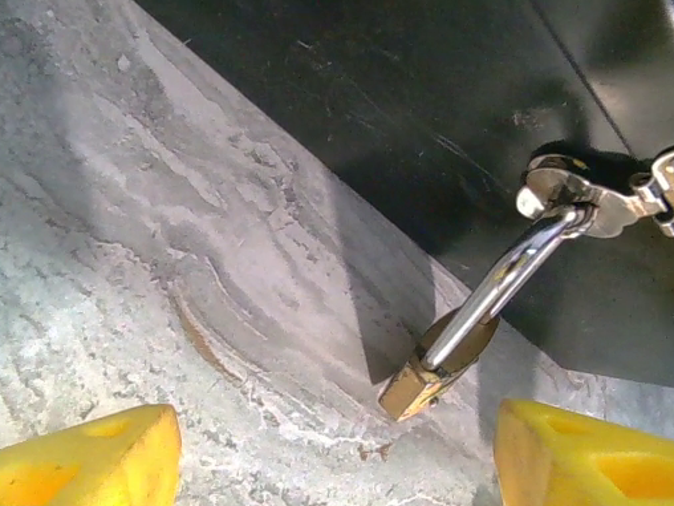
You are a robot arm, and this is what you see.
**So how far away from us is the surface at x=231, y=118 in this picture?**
The camera sees the surface at x=231, y=118 at a depth of 11.7 centimetres.

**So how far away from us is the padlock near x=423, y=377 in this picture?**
The camera sees the padlock near x=423, y=377 at a depth of 12.3 centimetres.

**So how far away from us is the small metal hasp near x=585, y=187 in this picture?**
The camera sees the small metal hasp near x=585, y=187 at a depth of 8.8 centimetres.

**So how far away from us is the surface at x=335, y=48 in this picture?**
The camera sees the surface at x=335, y=48 at a depth of 9.4 centimetres.

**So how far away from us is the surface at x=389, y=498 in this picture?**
The camera sees the surface at x=389, y=498 at a depth of 14.5 centimetres.

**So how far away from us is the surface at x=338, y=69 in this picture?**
The camera sees the surface at x=338, y=69 at a depth of 9.9 centimetres.

